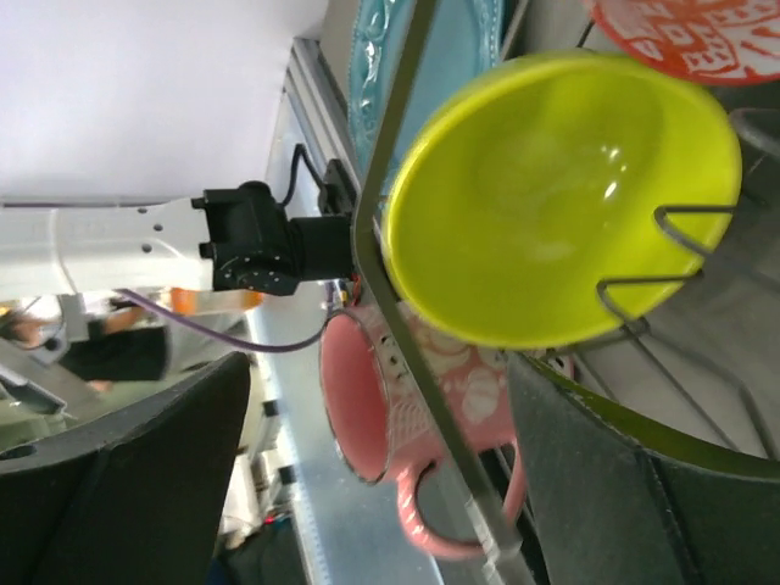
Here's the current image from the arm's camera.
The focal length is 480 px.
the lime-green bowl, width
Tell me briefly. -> Just about 107 mm.
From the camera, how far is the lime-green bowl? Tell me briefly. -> 176 mm, roughly.
